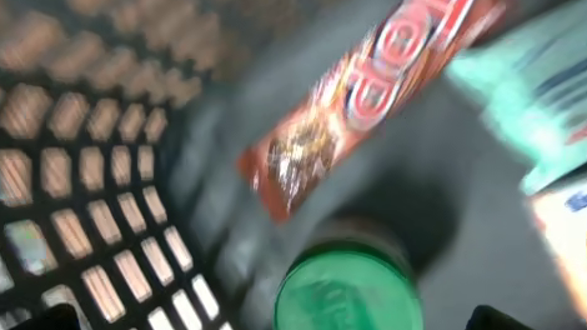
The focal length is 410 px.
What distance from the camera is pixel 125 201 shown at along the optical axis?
22.7 centimetres

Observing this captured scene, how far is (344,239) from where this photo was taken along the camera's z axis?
190mm

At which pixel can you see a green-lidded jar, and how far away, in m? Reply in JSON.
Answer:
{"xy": [349, 311], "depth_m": 0.175}

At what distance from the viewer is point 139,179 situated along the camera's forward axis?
24.3 centimetres

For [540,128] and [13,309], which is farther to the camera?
[540,128]

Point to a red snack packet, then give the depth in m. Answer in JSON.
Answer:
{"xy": [374, 84], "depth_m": 0.228}

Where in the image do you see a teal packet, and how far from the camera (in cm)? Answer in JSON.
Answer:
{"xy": [566, 71], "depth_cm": 20.9}

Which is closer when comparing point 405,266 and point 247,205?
point 405,266

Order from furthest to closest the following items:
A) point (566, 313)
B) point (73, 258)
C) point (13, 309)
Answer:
1. point (566, 313)
2. point (73, 258)
3. point (13, 309)

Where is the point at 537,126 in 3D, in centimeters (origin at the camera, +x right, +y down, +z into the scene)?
(12.3, -1.9, 21.3)

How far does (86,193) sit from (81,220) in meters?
0.015

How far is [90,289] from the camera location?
7.11 inches

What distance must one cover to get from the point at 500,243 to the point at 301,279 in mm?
134

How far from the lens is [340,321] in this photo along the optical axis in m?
0.176

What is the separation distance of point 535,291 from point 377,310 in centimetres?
12.4

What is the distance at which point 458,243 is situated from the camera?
0.806 feet

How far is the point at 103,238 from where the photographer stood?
0.660ft

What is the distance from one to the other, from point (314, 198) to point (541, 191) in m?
0.124

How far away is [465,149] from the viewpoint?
0.241 meters

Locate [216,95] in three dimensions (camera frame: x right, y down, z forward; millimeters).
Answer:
(-49, -44, 258)
